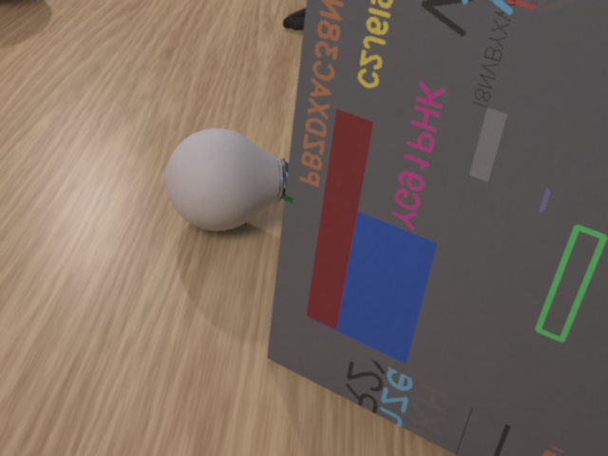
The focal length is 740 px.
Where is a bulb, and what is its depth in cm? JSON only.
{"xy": [223, 179], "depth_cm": 21.2}
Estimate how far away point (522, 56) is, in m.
0.120
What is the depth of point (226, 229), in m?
0.226
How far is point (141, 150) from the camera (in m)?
0.269
